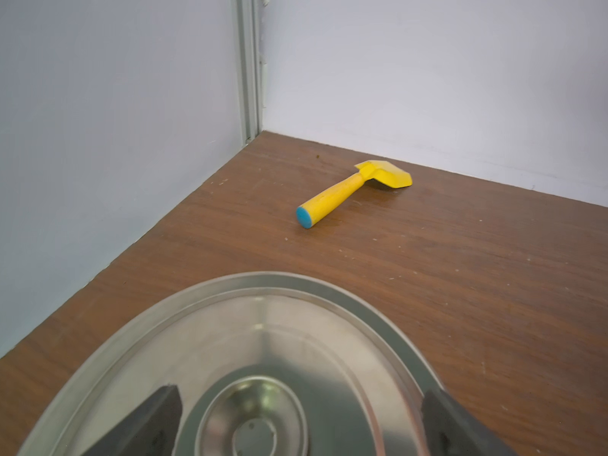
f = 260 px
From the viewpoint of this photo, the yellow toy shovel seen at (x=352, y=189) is 14.7 inches away.
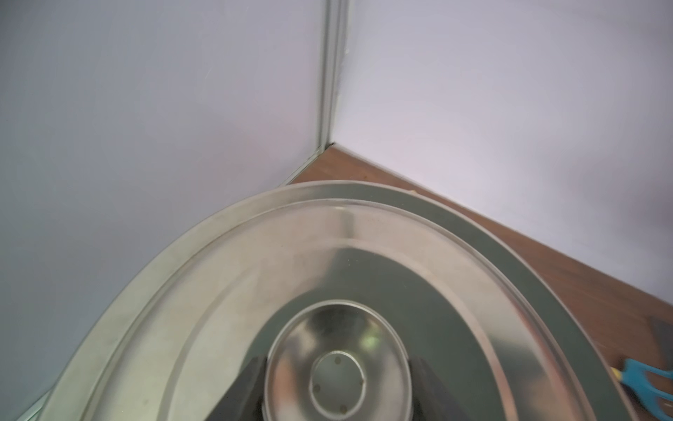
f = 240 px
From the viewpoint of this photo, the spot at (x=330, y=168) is 22.6 inches away.
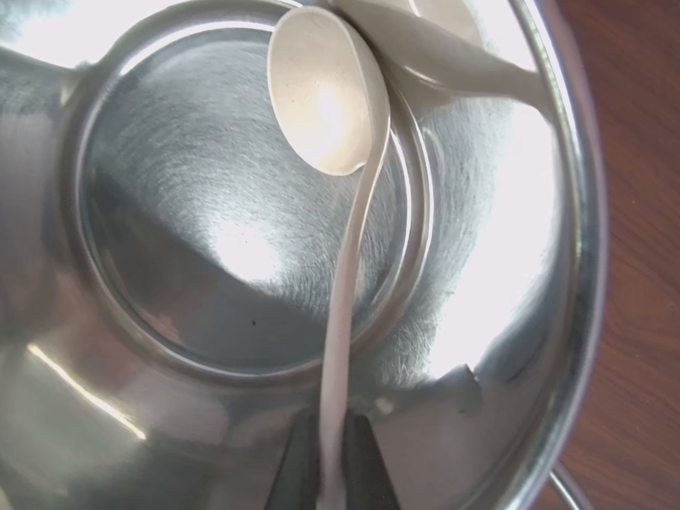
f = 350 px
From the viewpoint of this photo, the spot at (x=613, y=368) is 11.9 inches away.
